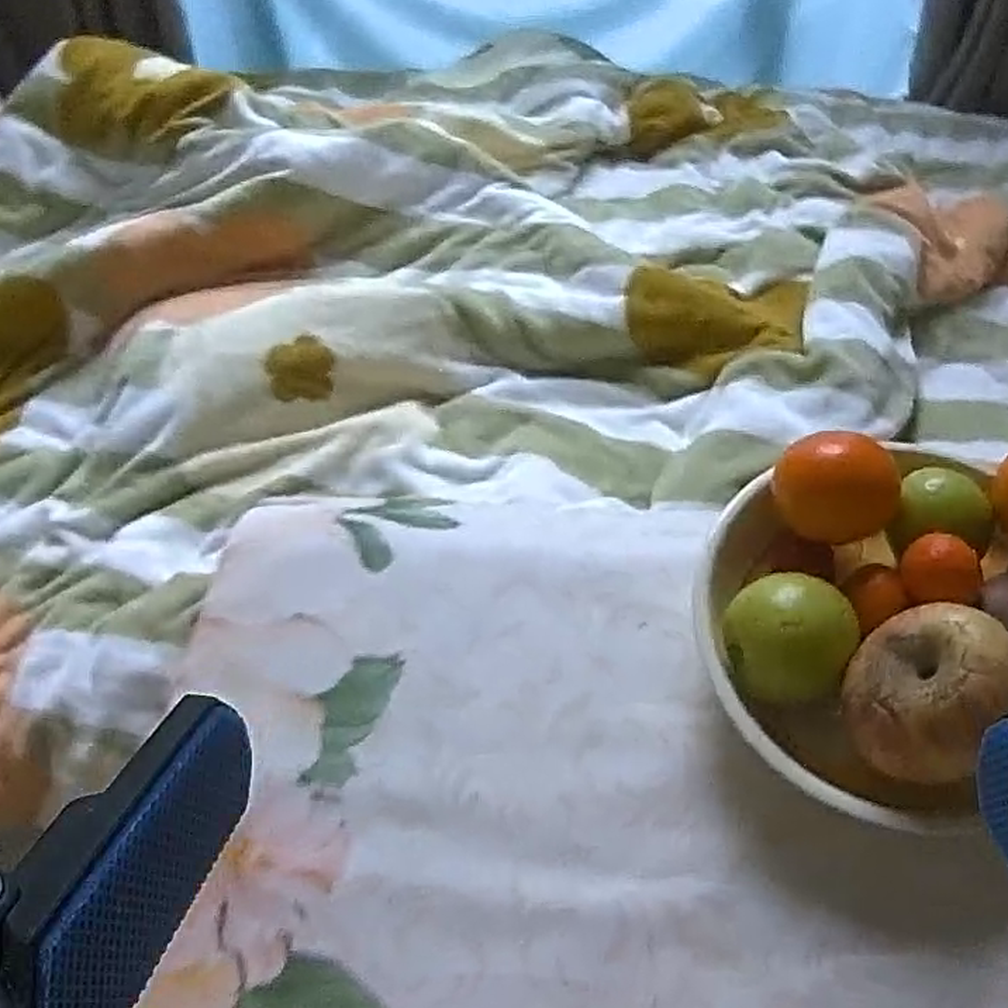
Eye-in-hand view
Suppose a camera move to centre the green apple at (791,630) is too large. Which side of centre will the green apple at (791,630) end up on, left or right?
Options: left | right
left
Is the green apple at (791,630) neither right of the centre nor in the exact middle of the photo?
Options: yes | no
no
